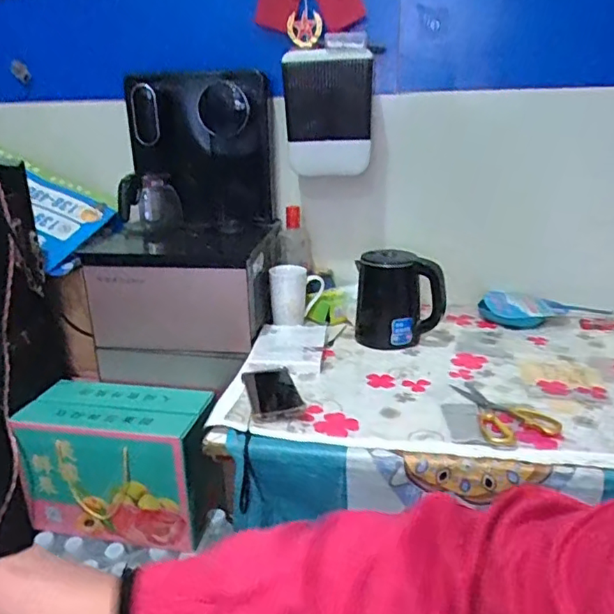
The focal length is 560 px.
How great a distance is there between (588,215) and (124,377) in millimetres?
1043

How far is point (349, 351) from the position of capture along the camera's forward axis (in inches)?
41.43

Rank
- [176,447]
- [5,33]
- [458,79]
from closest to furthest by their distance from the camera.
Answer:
1. [176,447]
2. [5,33]
3. [458,79]

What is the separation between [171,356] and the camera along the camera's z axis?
1058 millimetres

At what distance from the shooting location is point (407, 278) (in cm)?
103.4

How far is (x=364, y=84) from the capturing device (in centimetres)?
102.7

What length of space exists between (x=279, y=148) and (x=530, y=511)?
2.995ft

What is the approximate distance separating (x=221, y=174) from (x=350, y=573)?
0.950 meters

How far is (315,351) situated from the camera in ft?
3.293

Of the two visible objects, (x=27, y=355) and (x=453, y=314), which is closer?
(x=27, y=355)

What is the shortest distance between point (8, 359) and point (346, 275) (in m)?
0.764

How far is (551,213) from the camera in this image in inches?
47.15

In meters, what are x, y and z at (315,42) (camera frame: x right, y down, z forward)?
(0.016, -0.493, 1.039)

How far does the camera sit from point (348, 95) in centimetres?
101.9

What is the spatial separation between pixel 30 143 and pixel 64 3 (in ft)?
0.965

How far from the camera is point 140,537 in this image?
100.1 cm

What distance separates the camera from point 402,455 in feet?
2.448

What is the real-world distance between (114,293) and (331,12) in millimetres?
647

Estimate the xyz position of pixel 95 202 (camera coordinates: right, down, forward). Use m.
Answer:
(-0.464, -0.229, 1.226)

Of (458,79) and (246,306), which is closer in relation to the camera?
(246,306)

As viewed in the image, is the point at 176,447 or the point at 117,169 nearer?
the point at 176,447

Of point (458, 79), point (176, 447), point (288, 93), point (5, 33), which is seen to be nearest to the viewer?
point (176, 447)

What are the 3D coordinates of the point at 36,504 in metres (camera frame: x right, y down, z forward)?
(-0.495, 0.362, 1.027)
